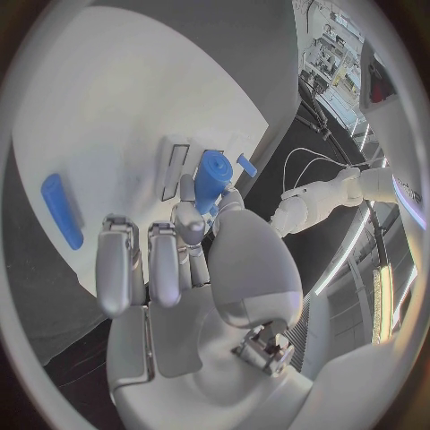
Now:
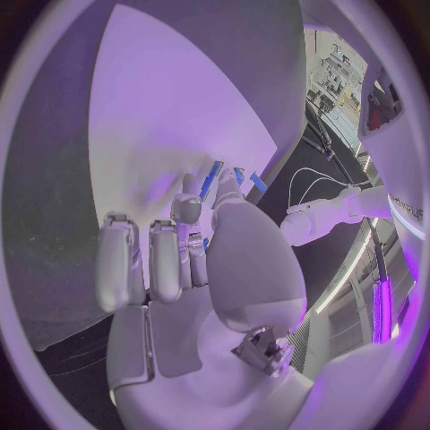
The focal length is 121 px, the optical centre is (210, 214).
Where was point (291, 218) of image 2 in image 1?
[286, 204]
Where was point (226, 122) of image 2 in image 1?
[191, 94]
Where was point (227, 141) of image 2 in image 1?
[199, 120]
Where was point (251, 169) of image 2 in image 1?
[238, 152]
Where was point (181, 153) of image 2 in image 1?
[131, 146]
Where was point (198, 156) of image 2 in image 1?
[157, 144]
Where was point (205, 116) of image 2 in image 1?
[156, 91]
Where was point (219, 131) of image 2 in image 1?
[182, 107]
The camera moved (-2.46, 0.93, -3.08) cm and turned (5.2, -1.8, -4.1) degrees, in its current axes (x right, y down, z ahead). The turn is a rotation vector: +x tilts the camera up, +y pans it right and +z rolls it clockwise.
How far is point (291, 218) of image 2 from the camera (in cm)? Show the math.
In image 1: (286, 204)
Lens distortion: too large to triangulate
Depth ≈ 35.9 cm
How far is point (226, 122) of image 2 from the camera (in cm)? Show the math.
In image 1: (191, 94)
Lens distortion: too large to triangulate
Depth ≈ 11.8 cm
